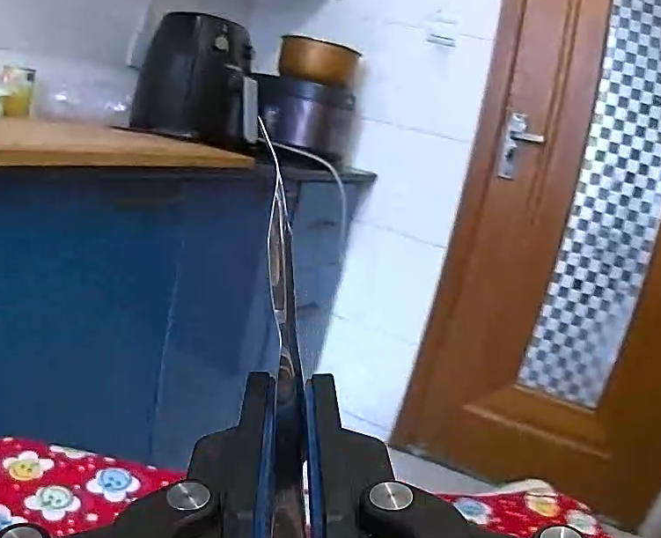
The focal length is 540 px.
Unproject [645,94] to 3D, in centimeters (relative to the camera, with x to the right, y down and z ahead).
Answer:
(84.9, -45.2, 122.4)

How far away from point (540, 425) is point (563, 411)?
0.080 m

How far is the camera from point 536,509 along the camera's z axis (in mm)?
479

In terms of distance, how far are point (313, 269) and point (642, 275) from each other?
0.899 m

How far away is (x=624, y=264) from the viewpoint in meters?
1.314

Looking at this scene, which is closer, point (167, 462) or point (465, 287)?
point (167, 462)

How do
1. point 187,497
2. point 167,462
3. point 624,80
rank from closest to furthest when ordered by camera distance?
point 187,497 → point 167,462 → point 624,80

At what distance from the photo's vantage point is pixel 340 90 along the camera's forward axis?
138.3cm

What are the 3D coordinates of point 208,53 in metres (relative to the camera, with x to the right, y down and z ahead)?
(-0.256, -0.457, 1.070)

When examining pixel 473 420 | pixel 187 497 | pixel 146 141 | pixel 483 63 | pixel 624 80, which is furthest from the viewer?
pixel 473 420

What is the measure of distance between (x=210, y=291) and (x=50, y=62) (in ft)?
2.087

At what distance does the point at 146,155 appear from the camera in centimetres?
70.4

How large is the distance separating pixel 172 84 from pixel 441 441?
1.243m

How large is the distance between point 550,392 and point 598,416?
0.166m

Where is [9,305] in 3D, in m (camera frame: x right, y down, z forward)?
(-0.400, 0.049, 0.595)

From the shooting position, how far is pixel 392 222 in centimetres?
155.7

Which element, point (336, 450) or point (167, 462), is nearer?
point (336, 450)

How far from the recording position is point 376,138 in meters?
1.540

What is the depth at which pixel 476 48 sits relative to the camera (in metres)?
1.385

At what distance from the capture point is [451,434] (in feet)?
5.129

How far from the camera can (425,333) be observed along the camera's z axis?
1.557 m

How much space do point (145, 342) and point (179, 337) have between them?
0.095m
